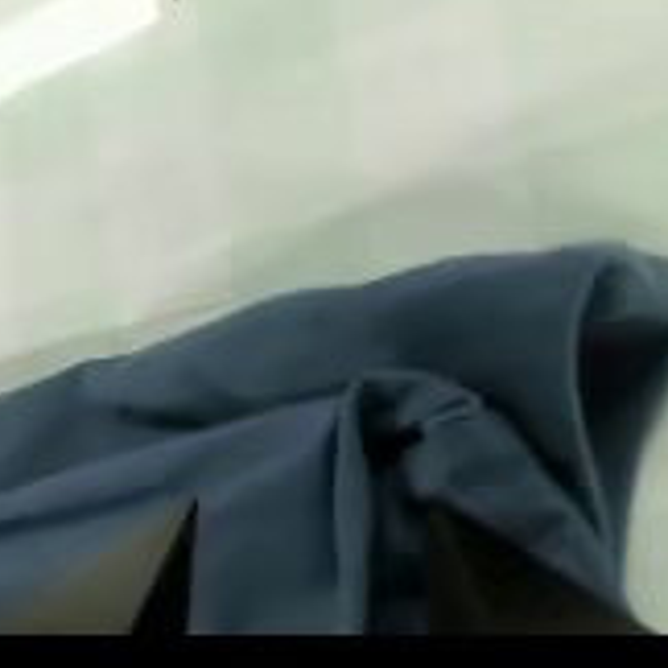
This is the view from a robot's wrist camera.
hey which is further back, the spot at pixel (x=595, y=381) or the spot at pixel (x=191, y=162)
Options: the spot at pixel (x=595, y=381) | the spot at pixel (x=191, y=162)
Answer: the spot at pixel (x=191, y=162)
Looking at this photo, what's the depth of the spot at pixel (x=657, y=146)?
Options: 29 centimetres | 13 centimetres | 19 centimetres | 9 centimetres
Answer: 19 centimetres
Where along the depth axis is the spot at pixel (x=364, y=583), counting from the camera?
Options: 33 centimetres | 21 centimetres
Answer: 21 centimetres
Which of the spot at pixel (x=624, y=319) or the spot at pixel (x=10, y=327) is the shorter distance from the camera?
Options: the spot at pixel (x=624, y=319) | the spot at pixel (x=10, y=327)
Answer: the spot at pixel (x=624, y=319)
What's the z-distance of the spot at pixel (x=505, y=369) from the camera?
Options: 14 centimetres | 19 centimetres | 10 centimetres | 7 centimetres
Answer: 19 centimetres
